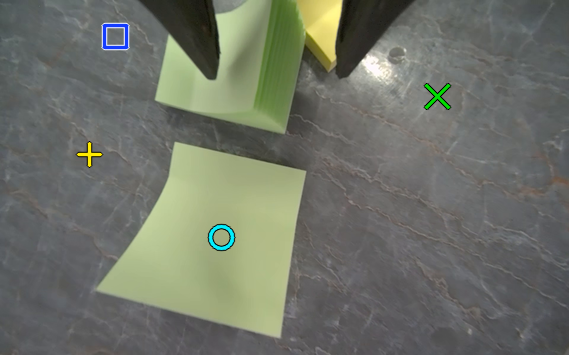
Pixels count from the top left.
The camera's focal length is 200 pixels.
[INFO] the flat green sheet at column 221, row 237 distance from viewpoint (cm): 10.7
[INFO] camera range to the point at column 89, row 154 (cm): 12.7
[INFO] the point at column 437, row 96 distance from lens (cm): 11.4
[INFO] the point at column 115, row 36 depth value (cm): 12.6
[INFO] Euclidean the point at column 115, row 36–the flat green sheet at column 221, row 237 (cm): 13.7
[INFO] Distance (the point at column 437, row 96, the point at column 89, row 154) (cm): 21.5
